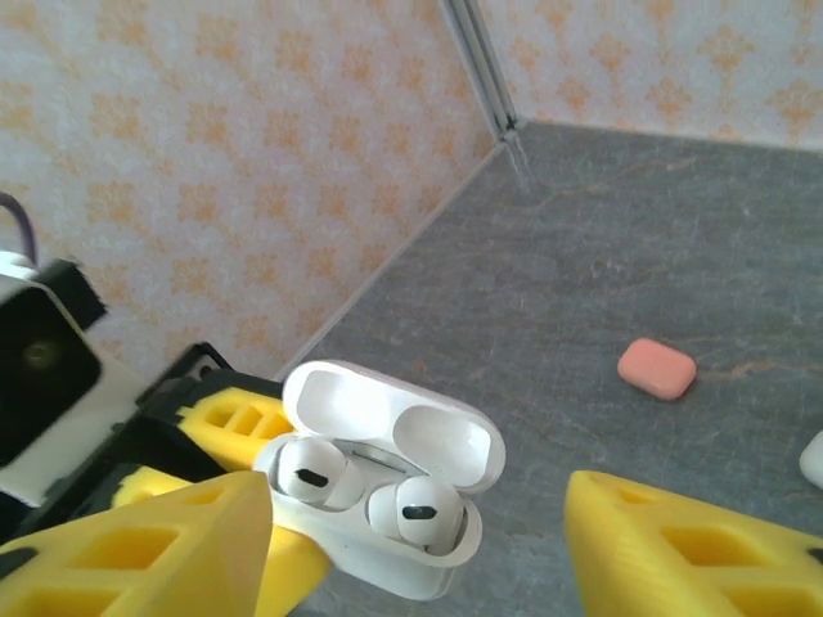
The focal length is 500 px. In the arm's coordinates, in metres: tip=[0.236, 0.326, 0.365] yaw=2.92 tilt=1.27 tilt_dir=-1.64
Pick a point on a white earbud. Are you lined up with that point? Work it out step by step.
White earbud: at (418, 510)
Where the gripper would land if it went straight down: (489, 555)
Offset right in the image: about -0.010 m
Offset up in the image: about 0.006 m
Image right, in the arm's axes = (cos(yaw), sin(yaw)) = (cos(2.92), sin(2.92)) = (-0.976, 0.220)
Image up, in the arm's axes = (-sin(yaw), cos(yaw)) = (-0.220, -0.976)
Move = offset right * image right + offset up * image up = -0.010 * (-0.976, 0.220) + 0.006 * (-0.220, -0.976) = (0.008, -0.008) m
New position = tip + move = (0.236, 0.326) + (0.008, -0.008) = (0.244, 0.318) m
Length of the move = sqrt(0.008^2 + (-0.008)^2) = 0.011 m
Lined up (within 0.02 m)? 0.011 < 0.02, so yes
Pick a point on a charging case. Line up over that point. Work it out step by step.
Charging case: at (401, 431)
Where the gripper would land if it went straight down: (489, 555)
Offset right in the image: about -0.013 m
Offset up in the image: about 0.027 m
Image right, in the arm's axes = (cos(yaw), sin(yaw)) = (cos(2.92), sin(2.92)) = (-0.976, 0.220)
Image up, in the arm's axes = (-sin(yaw), cos(yaw)) = (-0.220, -0.976)
Move = offset right * image right + offset up * image up = -0.013 * (-0.976, 0.220) + 0.027 * (-0.220, -0.976) = (0.007, -0.029) m
New position = tip + move = (0.236, 0.326) + (0.007, -0.029) = (0.243, 0.297) m
Length of the move = sqrt(0.007^2 + (-0.029)^2) = 0.030 m
Already lined up (within 0.02 m)? 0.030 >= 0.02, so no
